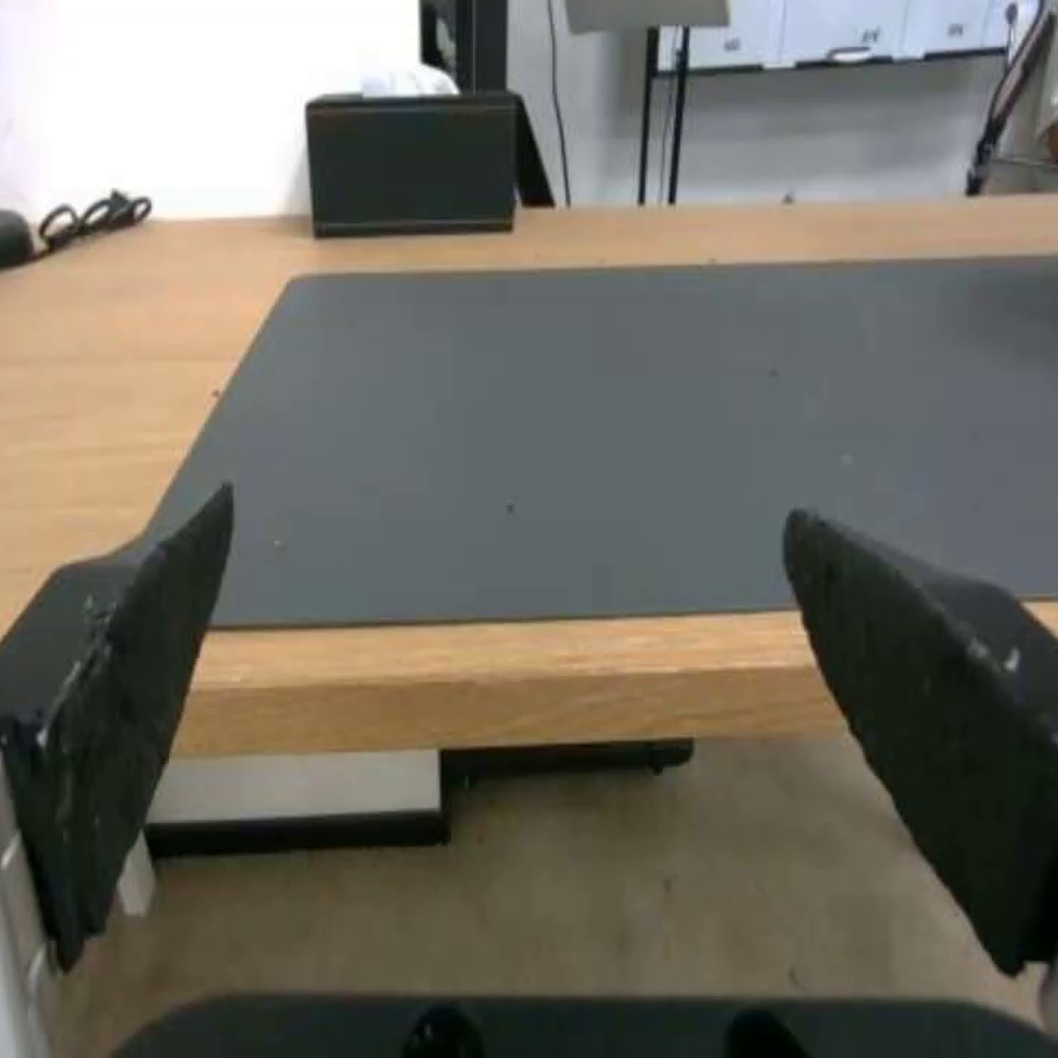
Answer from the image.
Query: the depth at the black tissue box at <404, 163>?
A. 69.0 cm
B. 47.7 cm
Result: A
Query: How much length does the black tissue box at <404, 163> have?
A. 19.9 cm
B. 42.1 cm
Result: A
